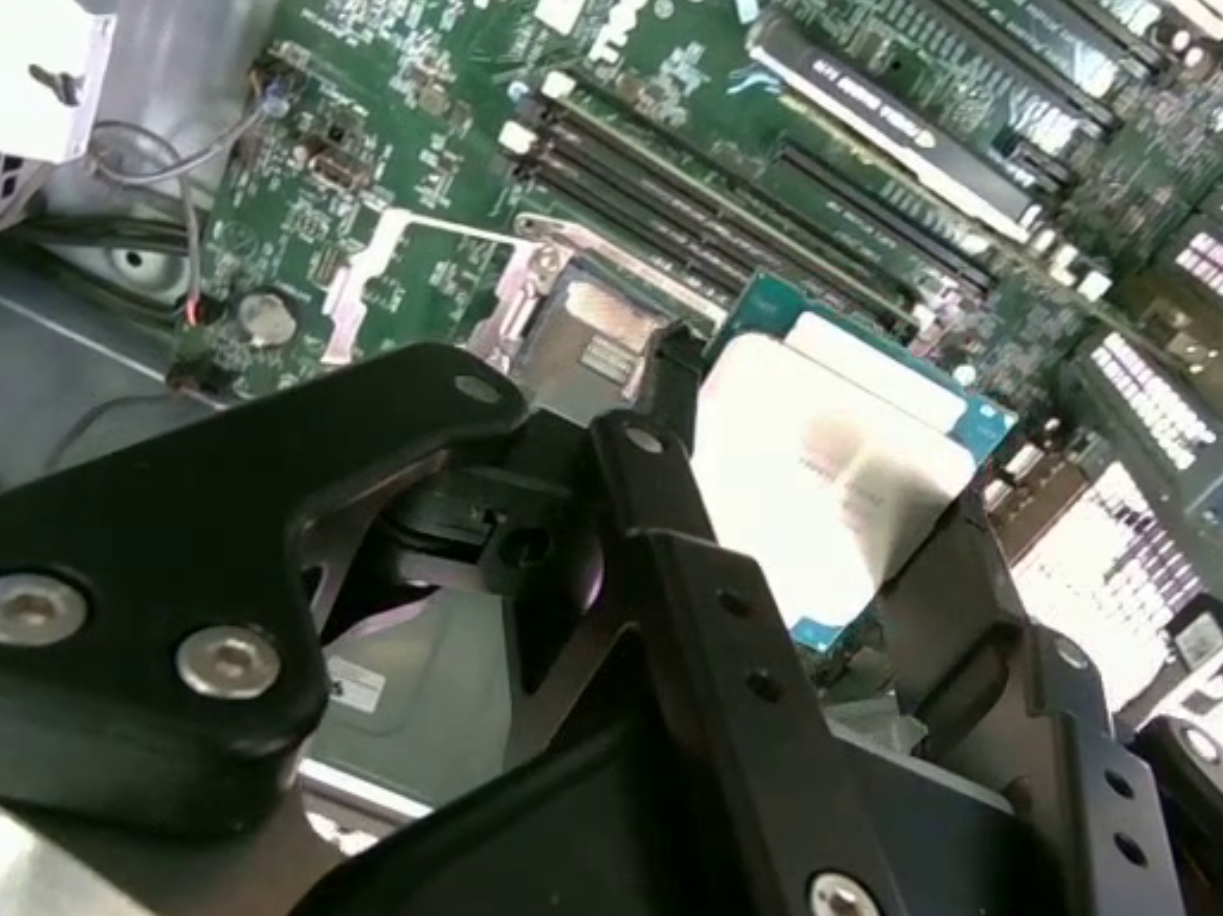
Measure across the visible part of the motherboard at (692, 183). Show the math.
Physical size: about 32.9 cm
Edge pixels: (227, 183), (1212, 183)
Size in the image = 1212 - 227 = 985 px
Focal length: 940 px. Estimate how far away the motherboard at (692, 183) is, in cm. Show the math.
Distance = focal length * physical size / size in the image = 940 * 32.9 / 985 = 31.4 cm
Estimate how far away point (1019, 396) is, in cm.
35.0
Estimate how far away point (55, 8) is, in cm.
21.4
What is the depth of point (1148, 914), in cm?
7.9
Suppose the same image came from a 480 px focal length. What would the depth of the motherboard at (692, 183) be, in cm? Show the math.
Distance = focal length * physical size / size in the image = 480 * 32.9 / 985 = 16.0 cm
